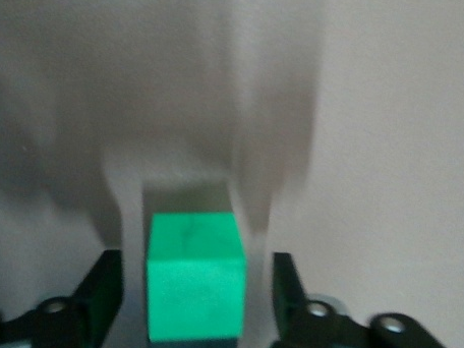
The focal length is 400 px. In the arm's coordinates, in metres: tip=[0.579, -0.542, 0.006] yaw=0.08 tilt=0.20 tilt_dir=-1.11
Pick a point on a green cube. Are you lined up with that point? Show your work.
Green cube: at (196, 256)
Spot straight below the gripper: (197, 287)
Error right in the picture ≈ 0.000 m
Error up in the picture ≈ 0.030 m
Picture right, in the arm's axes = (cos(yaw), sin(yaw)) = (cos(0.08), sin(0.08)) = (0.997, 0.080)
Picture up, in the arm's axes = (-sin(yaw), cos(yaw)) = (-0.080, 0.997)
Move = error right · picture right + error up · picture up = 0.000 · (0.997, 0.080) + 0.030 · (-0.080, 0.997) = (-0.002, 0.030) m
New position = tip + move = (0.579, -0.542) + (-0.002, 0.030) = (0.577, -0.512) m
Length of the move = √((-0.002)² + 0.030²) = 0.030 m
Lined up (within 0.02 m)? 0.030 ≥ 0.02, so no
